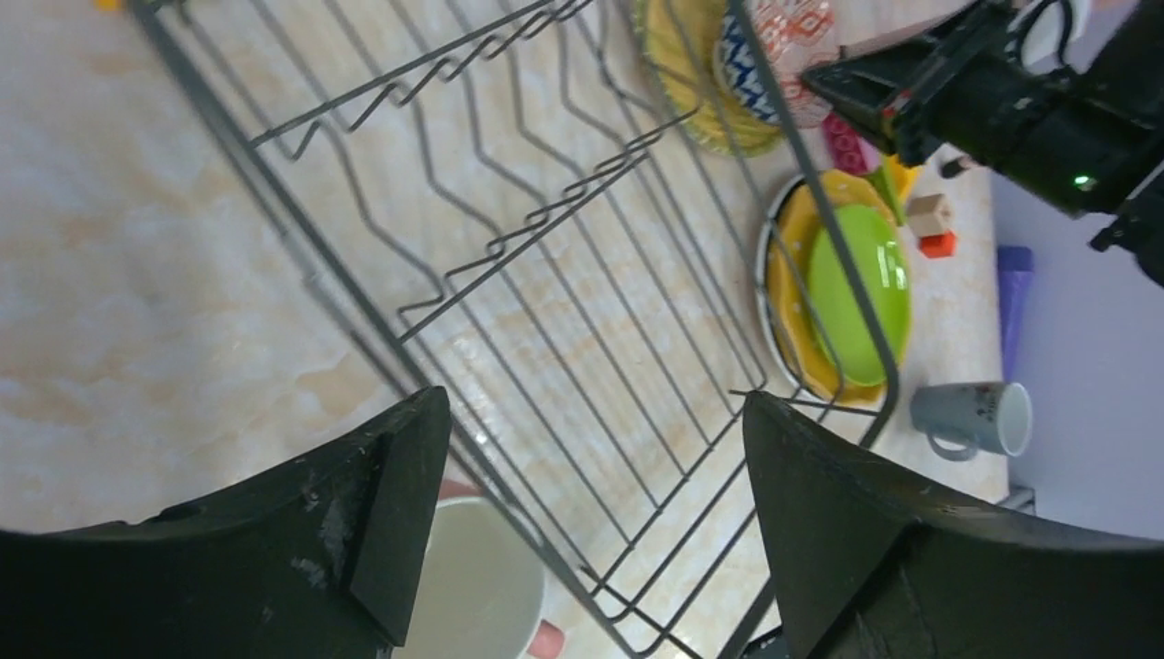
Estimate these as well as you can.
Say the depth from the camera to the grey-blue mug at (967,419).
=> It's roughly 22.0 inches from the lens.
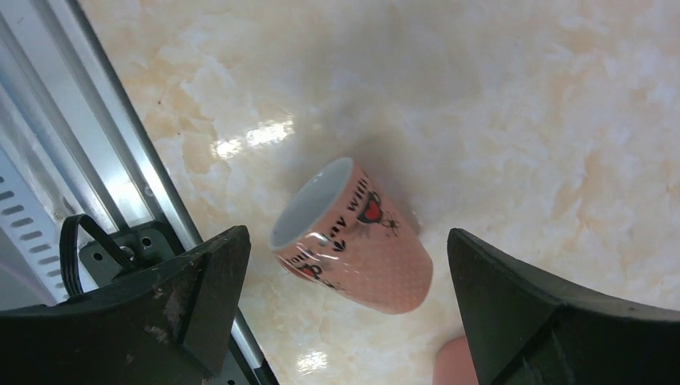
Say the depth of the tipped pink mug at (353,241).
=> It's roughly 6.8 inches from the lens.
